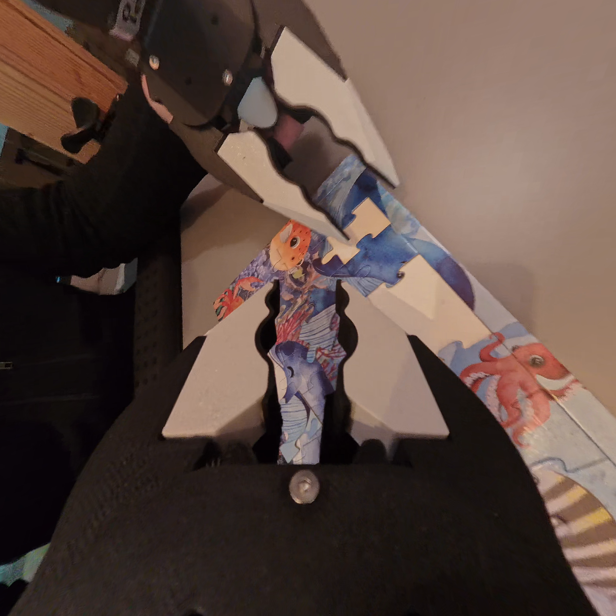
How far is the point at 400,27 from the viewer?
22.2 centimetres

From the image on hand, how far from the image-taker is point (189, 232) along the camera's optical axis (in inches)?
14.75

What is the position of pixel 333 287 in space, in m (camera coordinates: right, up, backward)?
(0.022, 0.017, -0.216)

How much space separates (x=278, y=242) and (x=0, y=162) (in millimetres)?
2981

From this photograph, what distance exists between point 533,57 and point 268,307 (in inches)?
8.90

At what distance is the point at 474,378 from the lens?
0.150 meters

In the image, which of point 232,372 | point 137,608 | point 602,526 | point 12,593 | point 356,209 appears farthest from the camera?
point 12,593

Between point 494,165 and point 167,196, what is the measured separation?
34.2 centimetres

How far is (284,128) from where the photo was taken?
0.197 m

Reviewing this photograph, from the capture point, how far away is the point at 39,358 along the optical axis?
0.300m

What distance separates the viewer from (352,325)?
0.098 meters

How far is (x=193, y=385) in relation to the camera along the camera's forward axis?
7.4 centimetres

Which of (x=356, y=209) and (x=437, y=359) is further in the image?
(x=356, y=209)

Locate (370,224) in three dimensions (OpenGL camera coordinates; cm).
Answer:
(5.0, 6.7, -20.7)

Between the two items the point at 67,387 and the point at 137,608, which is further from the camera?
the point at 67,387

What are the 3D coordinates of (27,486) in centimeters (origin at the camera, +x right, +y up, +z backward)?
(-29.2, -18.5, -26.8)

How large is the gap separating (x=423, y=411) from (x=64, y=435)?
400 millimetres

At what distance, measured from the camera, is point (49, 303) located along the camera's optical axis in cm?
33.1

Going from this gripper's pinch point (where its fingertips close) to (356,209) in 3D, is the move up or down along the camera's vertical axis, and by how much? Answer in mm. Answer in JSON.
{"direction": "up", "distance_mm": 68}

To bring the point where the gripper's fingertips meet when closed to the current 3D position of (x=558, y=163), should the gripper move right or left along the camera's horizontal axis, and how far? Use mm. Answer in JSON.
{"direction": "right", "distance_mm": 139}

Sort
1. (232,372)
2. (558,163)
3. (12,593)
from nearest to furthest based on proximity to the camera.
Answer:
(232,372), (558,163), (12,593)

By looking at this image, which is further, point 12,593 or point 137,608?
point 12,593

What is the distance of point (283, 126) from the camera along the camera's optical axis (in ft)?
0.640

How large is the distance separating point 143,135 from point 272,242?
174 millimetres

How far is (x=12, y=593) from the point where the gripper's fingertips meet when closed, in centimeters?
41.2

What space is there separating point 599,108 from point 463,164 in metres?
0.063

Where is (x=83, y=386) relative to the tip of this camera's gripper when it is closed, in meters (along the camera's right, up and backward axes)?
(-0.276, -0.111, -0.165)
